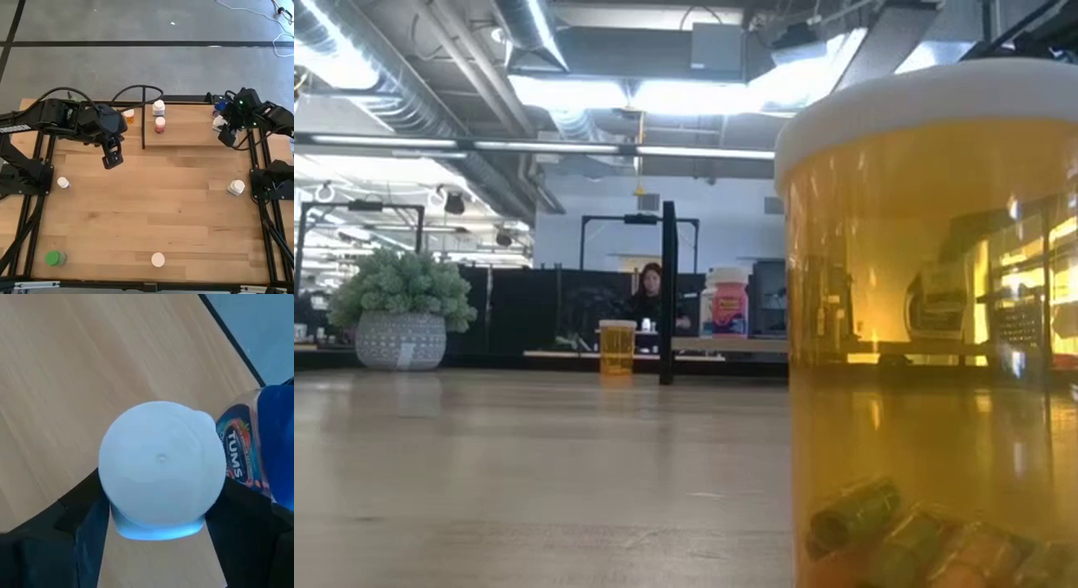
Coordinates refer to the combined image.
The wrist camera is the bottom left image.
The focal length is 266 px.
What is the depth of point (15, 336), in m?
0.193
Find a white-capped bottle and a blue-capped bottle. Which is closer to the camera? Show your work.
White-capped bottle: pixel (162, 467), depth ≈ 7.8 cm
Blue-capped bottle: pixel (291, 449), depth ≈ 12.2 cm
Compare the depths: 7.8 < 12.2
Closer: white-capped bottle
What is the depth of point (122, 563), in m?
0.190
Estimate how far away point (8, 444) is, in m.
0.218
